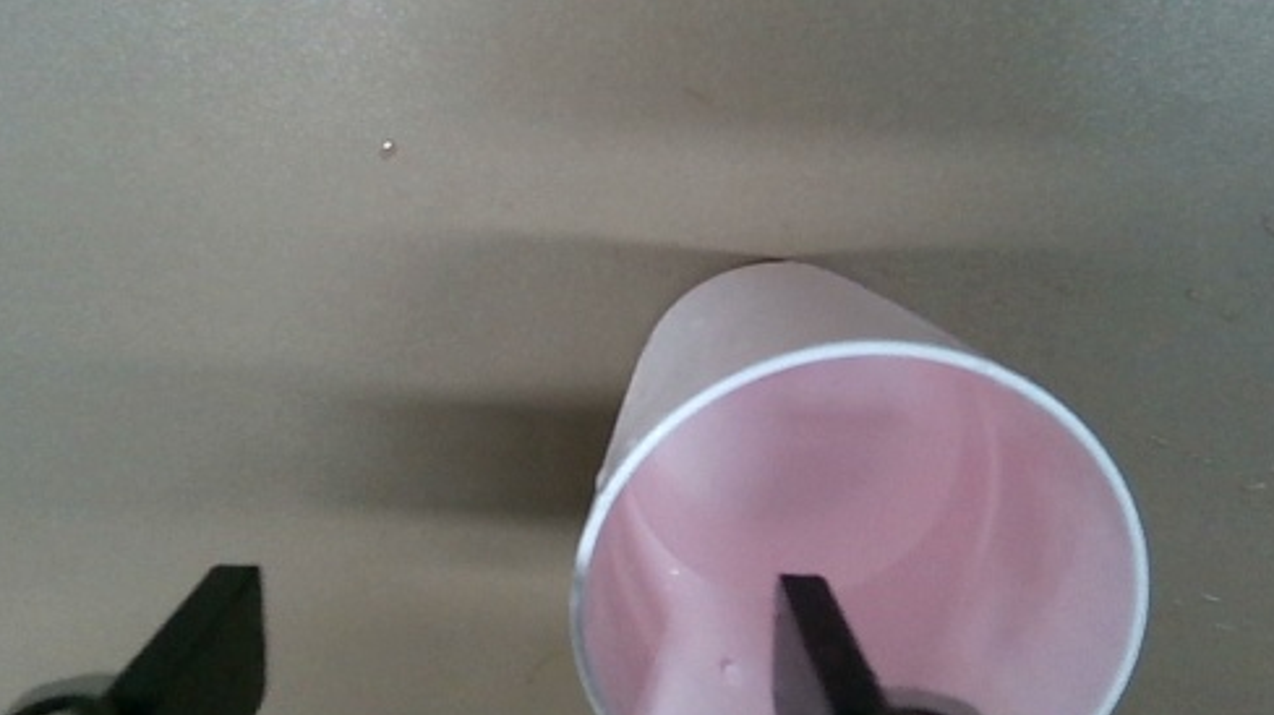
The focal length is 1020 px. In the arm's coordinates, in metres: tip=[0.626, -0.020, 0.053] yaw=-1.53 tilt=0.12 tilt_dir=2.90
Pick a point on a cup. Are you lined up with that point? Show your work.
Cup: pixel (865, 484)
Going straight down, the gripper lands at: (544, 489)
Error right in the image ≈ 0.069 m
Error up in the image ≈ 0.002 m
Image right, in the arm's axes = (cos(yaw), sin(yaw)) = (cos(-1.53), sin(-1.53)) = (0.041, -0.999)
Image up, in the arm's axes = (-sin(yaw), cos(yaw)) = (0.999, 0.041)
Move = error right × image right + error up × image up = 0.069 × (0.041, -0.999) + 0.002 × (0.999, 0.041) = (0.005, -0.069) m
Goal = tip + move = (0.626, -0.020) + (0.005, -0.069) = (0.631, -0.089) m
Distance to move = √(0.005² + (-0.069)²) = 0.069 m
Lined up (within 0.02 m)? 0.069 ≥ 0.02, so no
